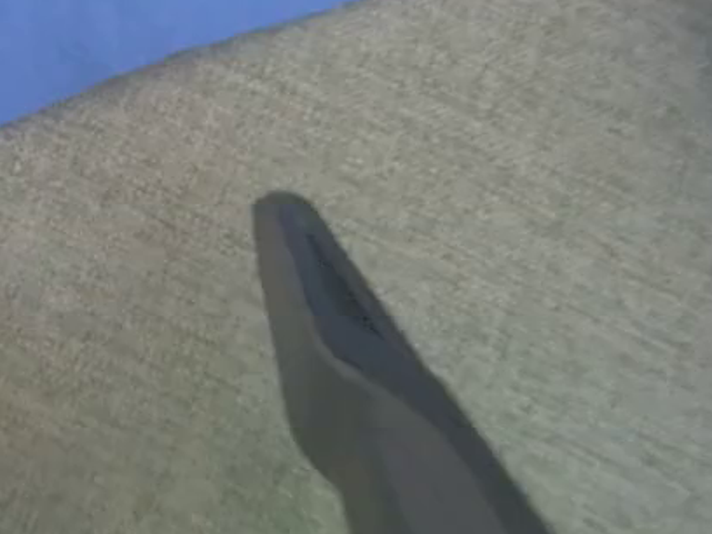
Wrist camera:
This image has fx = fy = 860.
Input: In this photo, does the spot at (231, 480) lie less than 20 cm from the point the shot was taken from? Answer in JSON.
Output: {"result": true}
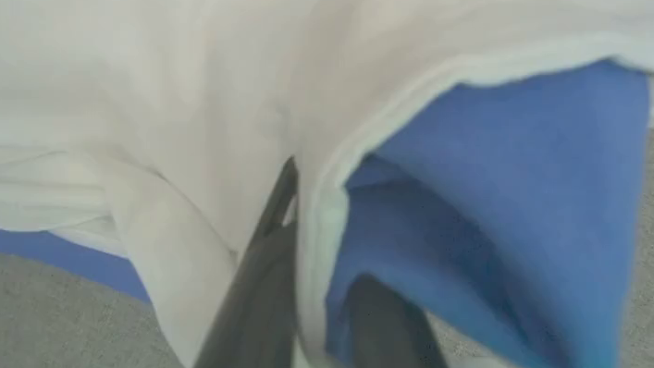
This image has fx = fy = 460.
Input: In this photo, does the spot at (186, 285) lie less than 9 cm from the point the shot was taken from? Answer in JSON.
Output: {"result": false}
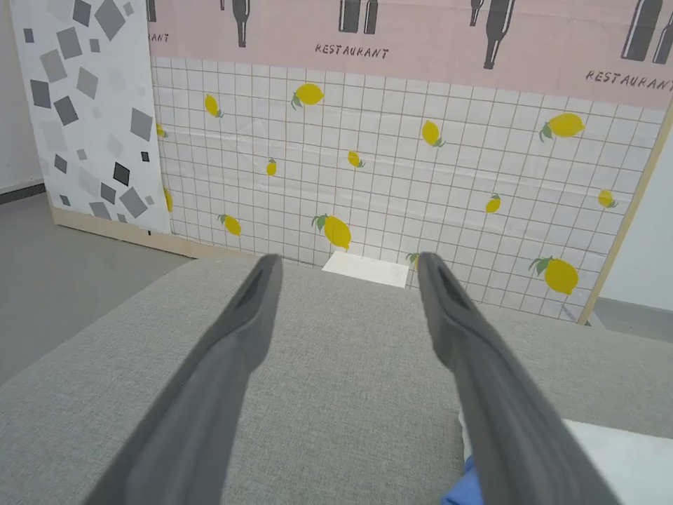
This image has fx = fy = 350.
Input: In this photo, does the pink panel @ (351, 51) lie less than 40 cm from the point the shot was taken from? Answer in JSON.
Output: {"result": false}
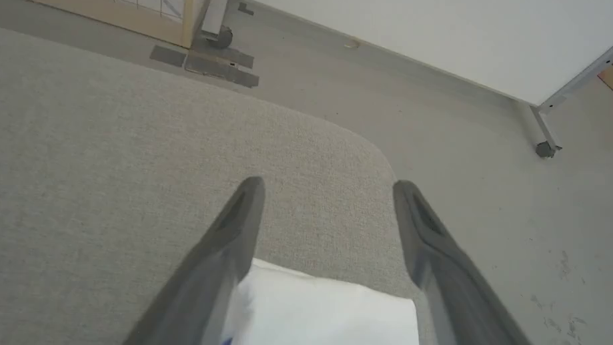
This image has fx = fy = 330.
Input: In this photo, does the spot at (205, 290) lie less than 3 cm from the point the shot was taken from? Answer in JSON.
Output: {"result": false}
